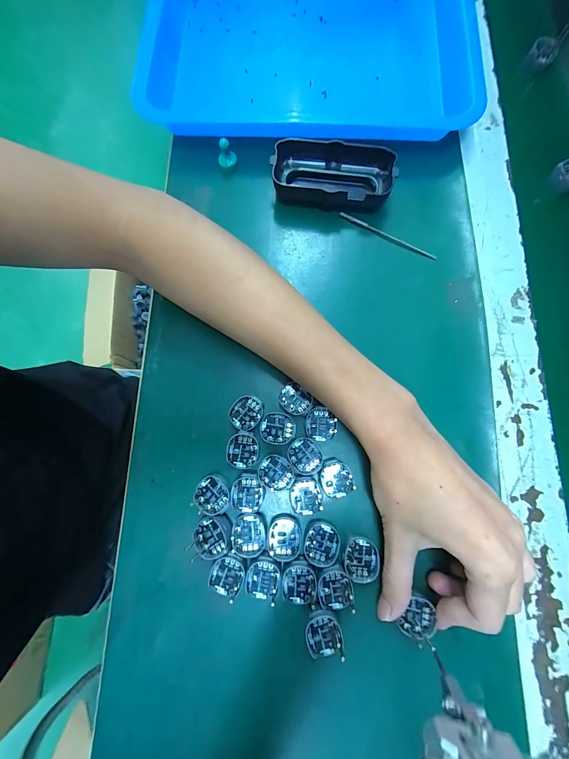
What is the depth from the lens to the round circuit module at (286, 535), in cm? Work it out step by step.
Edge pixels: (284, 514), (284, 562)
True size across the line of sight ≈ 3.5 cm
Size in pixels = 562 - 514 = 48 px
Focal length ≈ 280 px
Distance = focal length * true size / size in pixels = 280 * 3.5 / 48 = 20.4 cm
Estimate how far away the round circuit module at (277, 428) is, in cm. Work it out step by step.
Edge pixels: (259, 428), (295, 428)
True size across the line of sight ≈ 2.9 cm
Size in pixels = 295 - 259 = 36 px
Distance = focal length * true size / size in pixels = 280 * 2.9 / 36 = 22.6 cm
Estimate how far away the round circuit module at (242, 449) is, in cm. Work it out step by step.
Edge pixels: (243, 432), (243, 471)
True size across the line of sight ≈ 3.0 cm
Size in pixels = 471 - 432 = 39 px
Distance = focal length * true size / size in pixels = 280 * 3.0 / 39 = 21.5 cm
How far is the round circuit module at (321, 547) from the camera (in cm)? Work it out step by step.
Edge pixels: (320, 520), (320, 569)
True size across the line of sight ≈ 3.6 cm
Size in pixels = 569 - 520 = 49 px
Distance = focal length * true size / size in pixels = 280 * 3.6 / 49 = 20.6 cm
